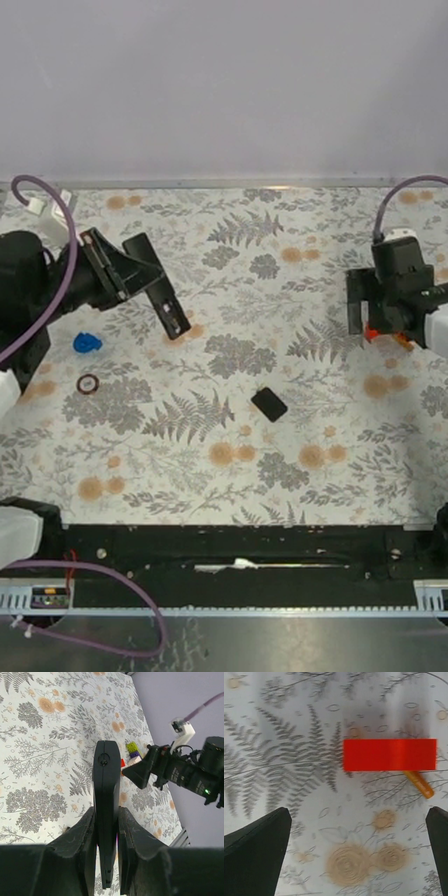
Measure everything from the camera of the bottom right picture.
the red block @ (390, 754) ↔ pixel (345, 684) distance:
0.071 m
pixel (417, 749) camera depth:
0.201 m
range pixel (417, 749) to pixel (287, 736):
0.109 m
